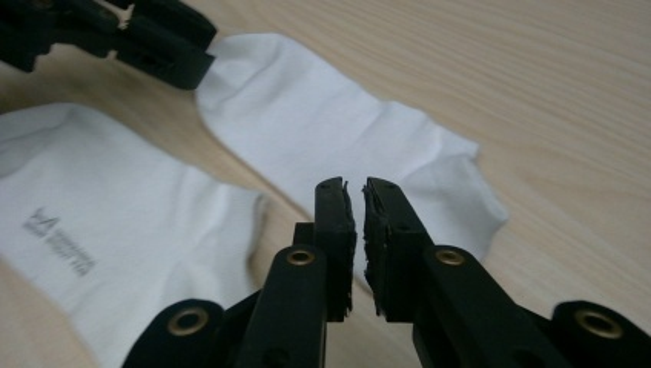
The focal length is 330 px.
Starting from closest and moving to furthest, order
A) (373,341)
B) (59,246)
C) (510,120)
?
(373,341) < (59,246) < (510,120)

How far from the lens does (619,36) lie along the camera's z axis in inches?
8.75

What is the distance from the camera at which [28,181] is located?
172 mm

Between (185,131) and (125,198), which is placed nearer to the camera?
(125,198)

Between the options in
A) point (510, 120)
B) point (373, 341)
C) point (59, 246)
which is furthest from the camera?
point (510, 120)

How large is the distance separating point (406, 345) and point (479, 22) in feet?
0.72

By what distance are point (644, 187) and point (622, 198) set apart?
1.4cm

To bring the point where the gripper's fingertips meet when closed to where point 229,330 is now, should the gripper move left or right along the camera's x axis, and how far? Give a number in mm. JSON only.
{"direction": "left", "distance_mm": 25}

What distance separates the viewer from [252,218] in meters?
0.16

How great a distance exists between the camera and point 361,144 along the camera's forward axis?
180 mm

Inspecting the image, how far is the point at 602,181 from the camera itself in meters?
0.17

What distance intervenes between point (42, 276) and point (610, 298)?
0.806 ft

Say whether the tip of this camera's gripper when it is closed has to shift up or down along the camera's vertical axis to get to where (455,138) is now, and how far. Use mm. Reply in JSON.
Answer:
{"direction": "up", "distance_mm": 32}

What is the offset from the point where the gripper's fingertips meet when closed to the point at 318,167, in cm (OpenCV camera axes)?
(-1.2, -1.7, 6.1)

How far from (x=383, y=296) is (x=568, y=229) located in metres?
0.13

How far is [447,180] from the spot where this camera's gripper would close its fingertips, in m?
0.07

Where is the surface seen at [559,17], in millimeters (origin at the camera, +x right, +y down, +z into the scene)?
(167, -118, 234)

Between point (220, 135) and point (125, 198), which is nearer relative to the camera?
point (125, 198)

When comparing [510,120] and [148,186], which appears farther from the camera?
[510,120]

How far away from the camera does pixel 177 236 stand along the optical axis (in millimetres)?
153

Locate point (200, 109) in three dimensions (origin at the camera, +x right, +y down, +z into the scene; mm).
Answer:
(-72, -44, 195)

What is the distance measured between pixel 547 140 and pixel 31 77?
313 mm

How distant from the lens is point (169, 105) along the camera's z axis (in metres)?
0.20

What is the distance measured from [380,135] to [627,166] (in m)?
0.13

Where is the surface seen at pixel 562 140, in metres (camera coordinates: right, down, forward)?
(0.130, -0.024, 0.180)

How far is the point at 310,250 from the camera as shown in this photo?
71 mm

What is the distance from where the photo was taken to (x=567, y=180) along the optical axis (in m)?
0.17
